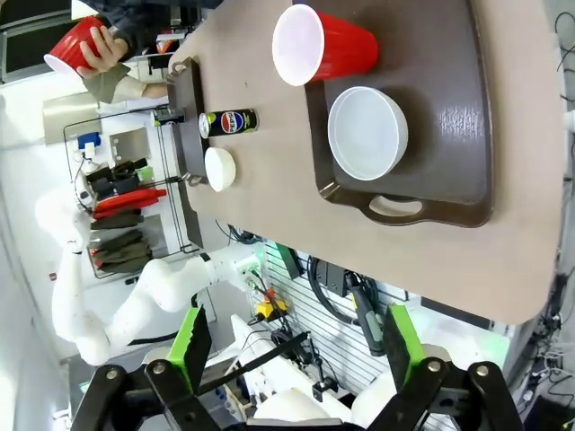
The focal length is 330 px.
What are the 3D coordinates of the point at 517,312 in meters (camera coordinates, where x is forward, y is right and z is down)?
(0.309, 0.264, 0.105)

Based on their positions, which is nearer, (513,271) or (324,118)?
(513,271)

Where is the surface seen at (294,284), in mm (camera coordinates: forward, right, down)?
(1019, 7, 195)

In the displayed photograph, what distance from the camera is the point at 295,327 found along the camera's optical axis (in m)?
1.101

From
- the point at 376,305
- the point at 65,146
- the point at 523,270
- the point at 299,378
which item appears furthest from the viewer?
the point at 65,146

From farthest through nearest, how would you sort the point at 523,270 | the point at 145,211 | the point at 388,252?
the point at 145,211, the point at 388,252, the point at 523,270

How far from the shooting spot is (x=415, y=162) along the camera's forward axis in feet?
1.258

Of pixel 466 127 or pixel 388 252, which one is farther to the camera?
pixel 388 252

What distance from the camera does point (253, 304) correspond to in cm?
119.8

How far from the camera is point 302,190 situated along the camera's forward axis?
0.601 metres

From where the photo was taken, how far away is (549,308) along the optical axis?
0.782 meters

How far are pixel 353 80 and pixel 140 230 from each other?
4.392 meters

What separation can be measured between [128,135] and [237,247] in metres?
3.547

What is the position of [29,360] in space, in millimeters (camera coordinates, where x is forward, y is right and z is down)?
(2528, -2908, 1529)

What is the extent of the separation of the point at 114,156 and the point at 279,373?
377.0 centimetres

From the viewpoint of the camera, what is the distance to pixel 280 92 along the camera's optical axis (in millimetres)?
569

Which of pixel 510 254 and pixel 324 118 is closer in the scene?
pixel 510 254

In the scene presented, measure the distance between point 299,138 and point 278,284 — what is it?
65.5 centimetres

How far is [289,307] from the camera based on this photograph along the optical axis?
1088mm

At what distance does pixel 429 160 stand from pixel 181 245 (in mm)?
4626

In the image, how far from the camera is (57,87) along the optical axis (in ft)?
10.116

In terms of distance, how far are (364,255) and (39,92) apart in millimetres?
4390

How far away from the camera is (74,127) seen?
3342 mm
